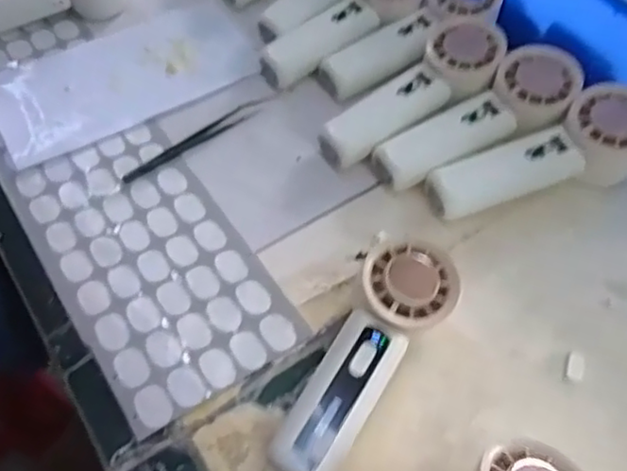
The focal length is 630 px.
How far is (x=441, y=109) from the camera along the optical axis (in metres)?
0.491

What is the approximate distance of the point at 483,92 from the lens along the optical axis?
497 mm

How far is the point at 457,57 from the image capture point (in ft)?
1.647

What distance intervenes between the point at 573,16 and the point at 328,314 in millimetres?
323

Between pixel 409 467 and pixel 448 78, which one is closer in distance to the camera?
pixel 409 467

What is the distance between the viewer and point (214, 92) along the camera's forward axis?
52.8 cm

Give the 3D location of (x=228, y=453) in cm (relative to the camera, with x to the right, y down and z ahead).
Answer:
(-5.1, 12.9, 37.7)

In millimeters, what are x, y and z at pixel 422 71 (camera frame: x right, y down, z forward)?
(83, -129, 506)

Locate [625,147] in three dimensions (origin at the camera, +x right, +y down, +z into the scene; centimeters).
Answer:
(21.2, -6.2, 46.7)

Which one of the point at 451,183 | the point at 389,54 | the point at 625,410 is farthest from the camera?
the point at 389,54

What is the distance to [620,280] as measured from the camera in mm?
457

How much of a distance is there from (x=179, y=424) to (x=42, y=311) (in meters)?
0.124

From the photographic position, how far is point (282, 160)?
495 millimetres

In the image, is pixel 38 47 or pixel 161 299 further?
pixel 38 47

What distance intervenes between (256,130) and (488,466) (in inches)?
11.70

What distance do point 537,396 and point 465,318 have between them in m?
0.062

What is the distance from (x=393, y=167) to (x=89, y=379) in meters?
0.257

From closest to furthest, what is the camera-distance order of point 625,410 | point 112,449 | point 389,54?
1. point 112,449
2. point 625,410
3. point 389,54

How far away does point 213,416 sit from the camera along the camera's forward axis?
0.387m

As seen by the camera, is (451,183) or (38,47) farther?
(38,47)

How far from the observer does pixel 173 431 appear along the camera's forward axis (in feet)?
1.255

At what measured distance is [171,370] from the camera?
0.398 metres

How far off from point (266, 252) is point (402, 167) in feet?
0.383
